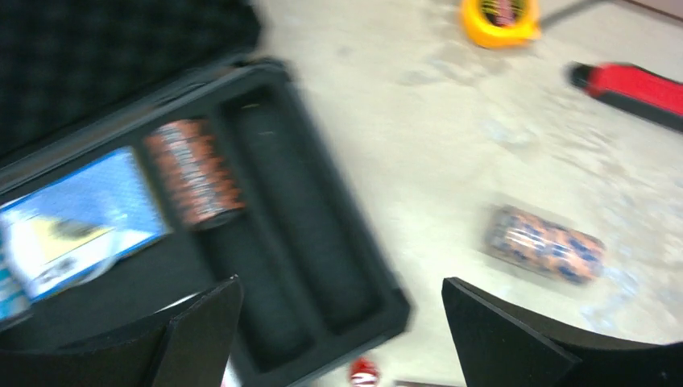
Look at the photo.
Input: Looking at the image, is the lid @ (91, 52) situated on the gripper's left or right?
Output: left
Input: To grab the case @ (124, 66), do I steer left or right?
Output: left
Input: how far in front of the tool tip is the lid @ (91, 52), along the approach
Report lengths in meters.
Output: 0.155
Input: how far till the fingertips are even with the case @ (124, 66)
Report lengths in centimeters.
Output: 15.4
